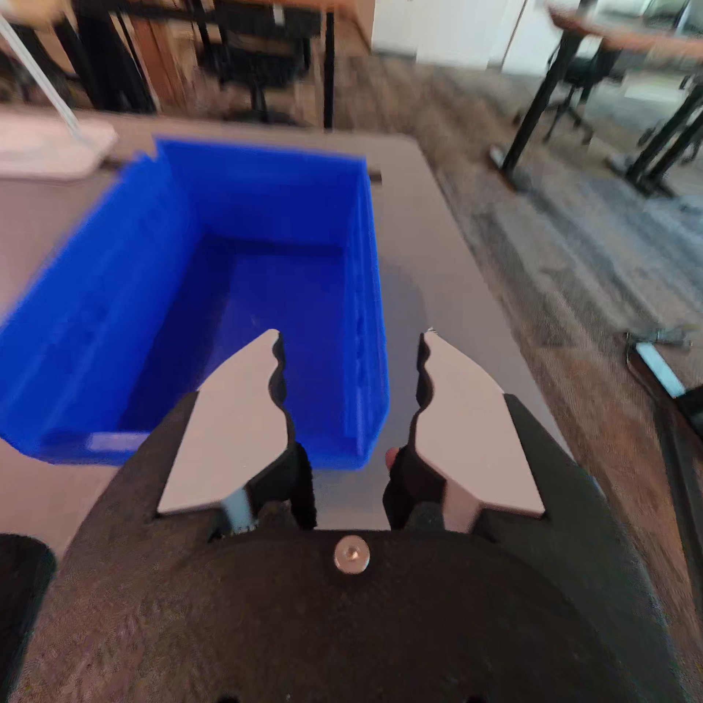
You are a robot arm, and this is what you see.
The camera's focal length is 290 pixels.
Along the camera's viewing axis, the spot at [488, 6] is 3.3 meters out.
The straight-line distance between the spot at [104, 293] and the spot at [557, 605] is 0.3 meters.
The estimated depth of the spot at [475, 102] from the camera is 2.9 meters.
